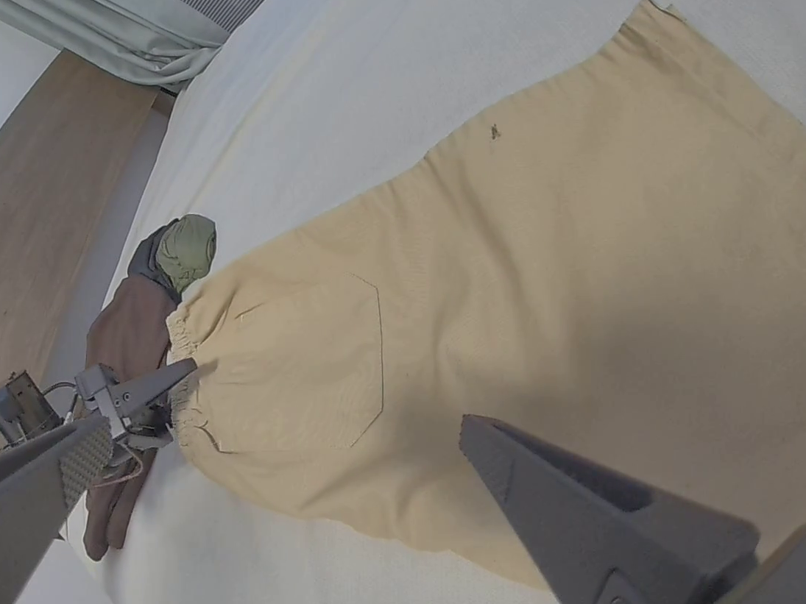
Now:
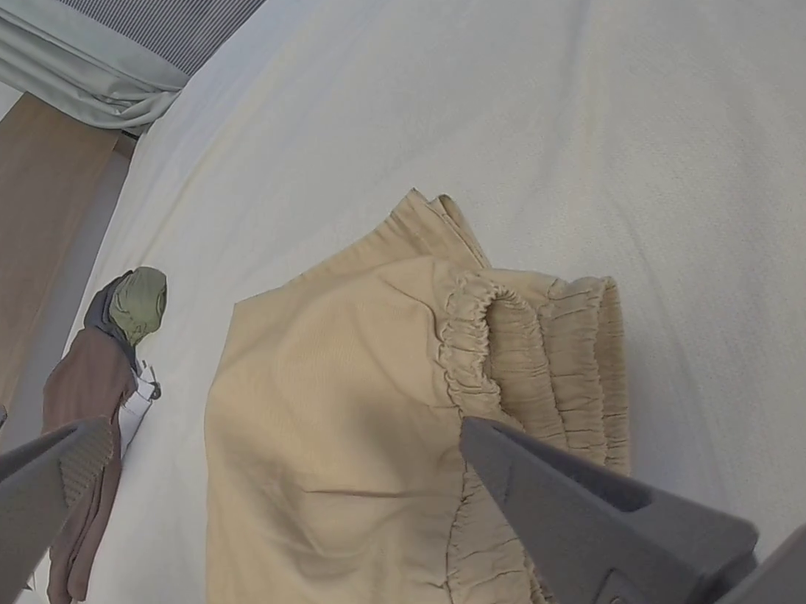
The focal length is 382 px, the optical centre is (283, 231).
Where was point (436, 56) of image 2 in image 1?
[502, 0]
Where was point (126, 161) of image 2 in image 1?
[165, 118]
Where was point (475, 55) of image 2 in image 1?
out of view
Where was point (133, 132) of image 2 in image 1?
[172, 88]
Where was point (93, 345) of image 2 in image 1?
[139, 292]
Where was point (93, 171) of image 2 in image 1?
[132, 127]
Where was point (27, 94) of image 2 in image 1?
[65, 51]
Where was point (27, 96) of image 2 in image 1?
[65, 52]
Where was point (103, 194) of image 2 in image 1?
[141, 150]
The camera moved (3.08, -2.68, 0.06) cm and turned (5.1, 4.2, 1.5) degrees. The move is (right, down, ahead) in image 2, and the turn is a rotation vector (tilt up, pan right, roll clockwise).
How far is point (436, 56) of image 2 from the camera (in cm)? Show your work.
In image 1: (502, 0)
Lens distortion: too large to triangulate
Depth ~ 30.1 cm
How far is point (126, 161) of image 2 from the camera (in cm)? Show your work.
In image 1: (165, 118)
Lens distortion: too large to triangulate
Depth ~ 134.2 cm
